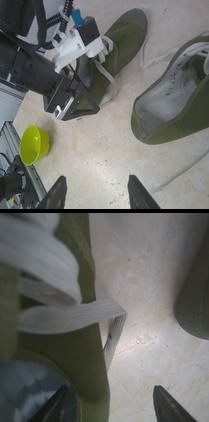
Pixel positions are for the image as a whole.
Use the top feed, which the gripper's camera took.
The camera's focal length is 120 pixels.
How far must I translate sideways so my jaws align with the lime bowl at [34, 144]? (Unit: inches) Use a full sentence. The side-to-side move that centers the gripper on the lime bowl at [34, 144] is 8.7 inches left.
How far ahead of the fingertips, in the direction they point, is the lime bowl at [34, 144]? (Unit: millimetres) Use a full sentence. The forward offset of the lime bowl at [34, 144] from the gripper's fingertips along the approach axis is 249 millimetres.
